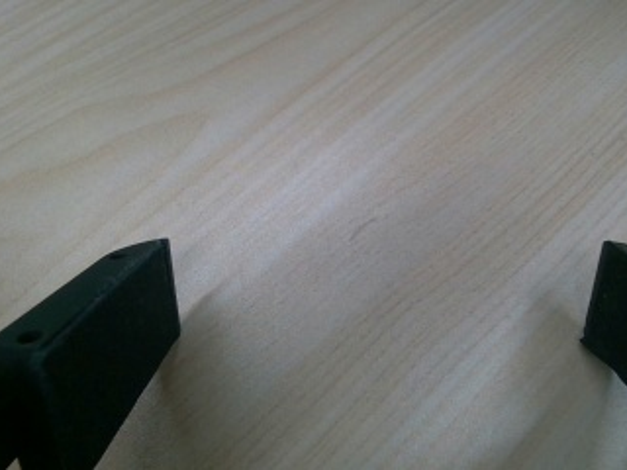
Distance from camera to pixel (75, 245): does it exceed 4.7 centimeters? Reply YES or NO.
YES

what's the real distance pixel (512, 165) to pixel (336, 114)
(in centimeters) Reply in plain English.
The estimated distance from pixel (336, 114) to pixel (512, 165) is 5 centimeters.

How far would I have to move to get from pixel (510, 198) to pixel (75, 245) in a straight line? (in centimeters) Reply in plain English.
From pixel (510, 198) to pixel (75, 245) it is 11 centimeters.

I want to know how far pixel (596, 34) is from pixel (214, 347). (in centimeters) Reply in plain English.
Between pixel (596, 34) and pixel (214, 347), the distance is 15 centimeters.

What distance is pixel (510, 198) from the camera at? (in centimeters) Reply in plain English.
The estimated depth of pixel (510, 198) from the camera is 11 centimeters.

